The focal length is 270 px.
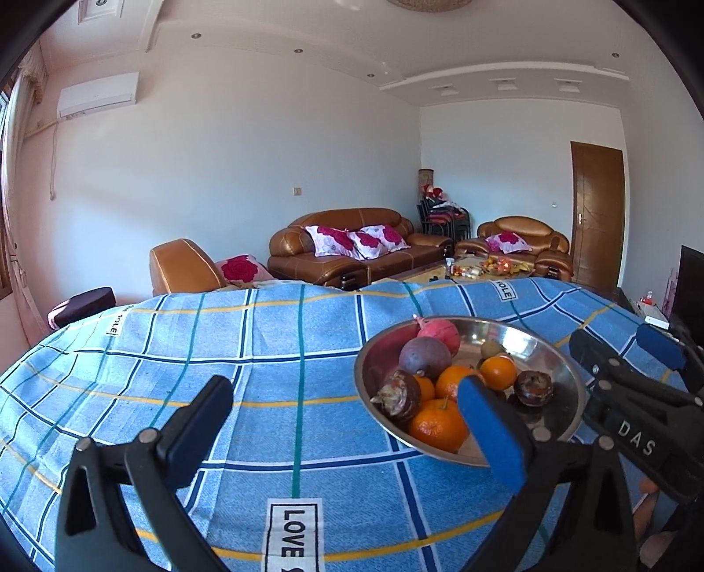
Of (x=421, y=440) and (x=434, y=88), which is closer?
(x=421, y=440)

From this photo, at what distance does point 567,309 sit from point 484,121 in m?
4.410

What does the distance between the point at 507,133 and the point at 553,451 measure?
4.567 metres

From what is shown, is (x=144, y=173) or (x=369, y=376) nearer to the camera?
(x=369, y=376)

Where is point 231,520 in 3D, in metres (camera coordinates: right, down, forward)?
(-0.076, 0.148, 0.124)

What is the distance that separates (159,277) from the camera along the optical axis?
1132 mm

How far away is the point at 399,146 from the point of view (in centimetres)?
367.1

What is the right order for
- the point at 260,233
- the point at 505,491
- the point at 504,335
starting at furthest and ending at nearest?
the point at 260,233 → the point at 504,335 → the point at 505,491

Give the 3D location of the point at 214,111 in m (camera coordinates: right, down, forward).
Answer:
(-1.245, -1.821, 1.897)

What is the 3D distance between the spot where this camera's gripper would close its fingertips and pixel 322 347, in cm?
20.4

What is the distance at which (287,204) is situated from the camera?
2713 millimetres

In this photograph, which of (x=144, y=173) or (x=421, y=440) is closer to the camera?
(x=421, y=440)

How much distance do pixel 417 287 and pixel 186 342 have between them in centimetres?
34.1

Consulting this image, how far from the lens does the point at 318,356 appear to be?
324 mm

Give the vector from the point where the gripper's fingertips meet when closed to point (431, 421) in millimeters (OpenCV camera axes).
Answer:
(63, 52, 44)

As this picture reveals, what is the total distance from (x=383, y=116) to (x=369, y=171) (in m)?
1.031

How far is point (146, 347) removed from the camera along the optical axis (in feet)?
1.032

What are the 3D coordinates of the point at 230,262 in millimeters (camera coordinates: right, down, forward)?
(-868, -299, 1920)

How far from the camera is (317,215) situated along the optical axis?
2.791m

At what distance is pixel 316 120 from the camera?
265.9 cm

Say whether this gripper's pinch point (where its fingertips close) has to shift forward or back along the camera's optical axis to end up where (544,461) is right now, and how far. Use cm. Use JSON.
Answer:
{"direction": "back", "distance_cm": 8.2}

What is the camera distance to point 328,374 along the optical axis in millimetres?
299

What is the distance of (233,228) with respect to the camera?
2.379 m

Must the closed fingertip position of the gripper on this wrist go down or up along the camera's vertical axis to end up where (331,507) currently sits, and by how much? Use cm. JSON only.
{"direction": "down", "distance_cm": 10.4}

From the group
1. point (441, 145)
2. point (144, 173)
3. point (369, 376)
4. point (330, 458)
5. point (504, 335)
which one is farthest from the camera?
point (441, 145)

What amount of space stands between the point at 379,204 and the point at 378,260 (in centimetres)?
149.3

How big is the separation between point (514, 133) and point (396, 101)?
1942 millimetres
